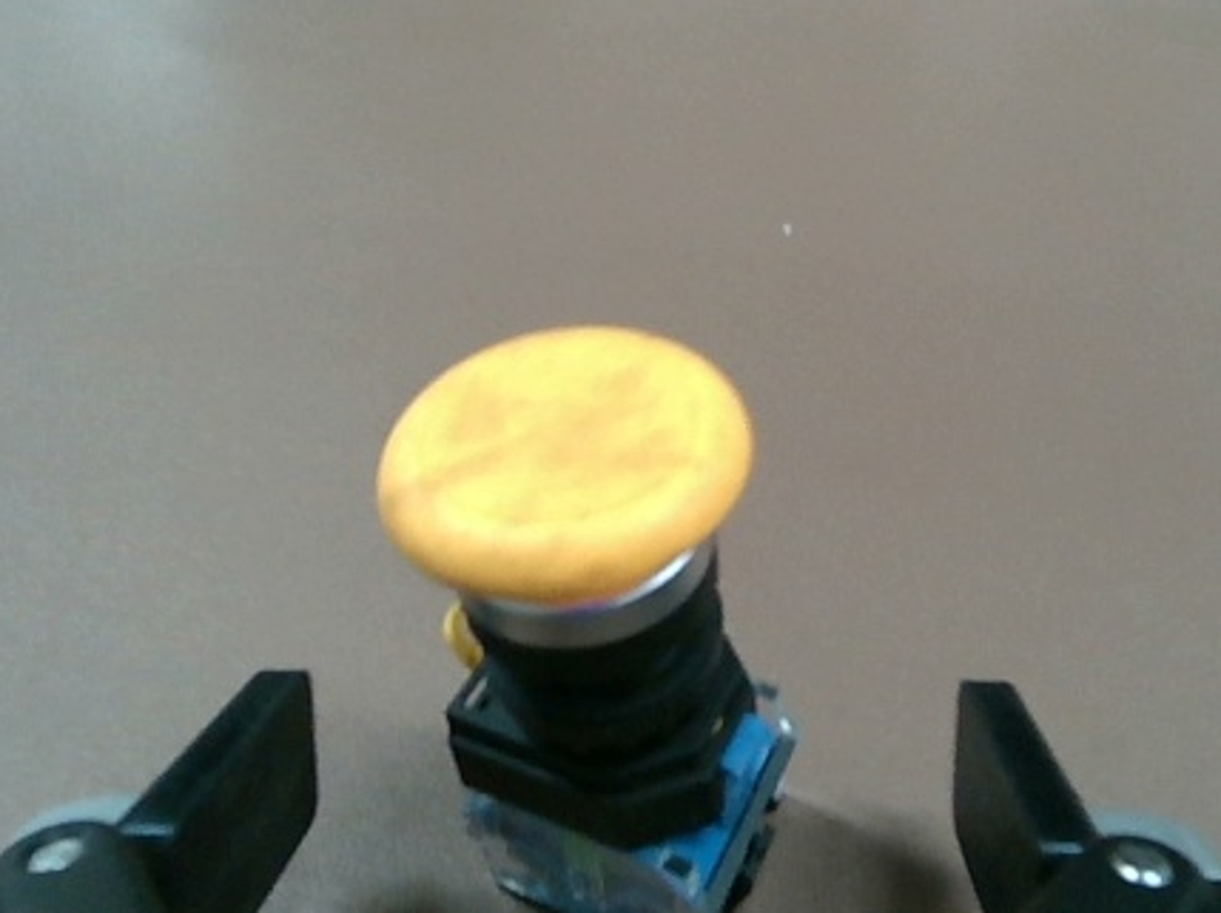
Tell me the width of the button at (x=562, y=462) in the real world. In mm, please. 36 millimeters
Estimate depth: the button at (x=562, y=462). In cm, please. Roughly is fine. 10 centimeters
